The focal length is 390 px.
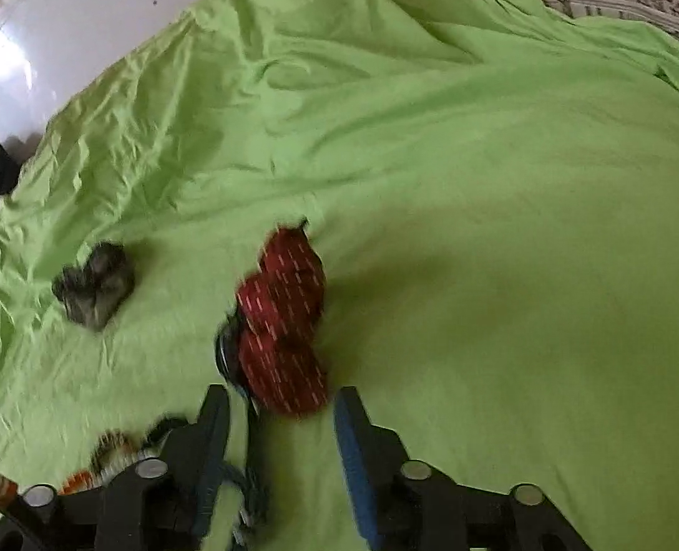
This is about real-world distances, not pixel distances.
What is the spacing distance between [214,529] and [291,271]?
0.451 feet

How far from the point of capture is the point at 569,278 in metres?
0.150

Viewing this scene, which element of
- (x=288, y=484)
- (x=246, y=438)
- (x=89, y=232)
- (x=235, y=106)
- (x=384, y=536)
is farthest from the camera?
(x=89, y=232)

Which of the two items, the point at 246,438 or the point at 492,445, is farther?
the point at 246,438

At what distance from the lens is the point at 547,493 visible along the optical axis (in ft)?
0.349

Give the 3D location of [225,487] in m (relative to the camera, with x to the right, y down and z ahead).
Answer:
(-0.056, 0.111, 0.171)

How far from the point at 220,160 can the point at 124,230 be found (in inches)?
5.50

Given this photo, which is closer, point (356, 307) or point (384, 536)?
point (384, 536)

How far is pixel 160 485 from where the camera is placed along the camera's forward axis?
0.218ft

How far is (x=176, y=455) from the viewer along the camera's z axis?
0.079 m

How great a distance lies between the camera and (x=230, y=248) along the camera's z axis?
1.016ft

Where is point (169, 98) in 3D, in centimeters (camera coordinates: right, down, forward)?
(-18.4, -20.6, 37.0)

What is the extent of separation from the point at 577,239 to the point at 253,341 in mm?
159

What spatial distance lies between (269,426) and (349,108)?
0.228m

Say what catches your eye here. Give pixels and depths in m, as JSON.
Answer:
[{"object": "red scrunchie", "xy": [284, 328], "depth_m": 0.159}]

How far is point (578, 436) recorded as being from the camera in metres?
0.113

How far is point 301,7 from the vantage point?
289 millimetres

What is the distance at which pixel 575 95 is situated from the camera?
0.197 m
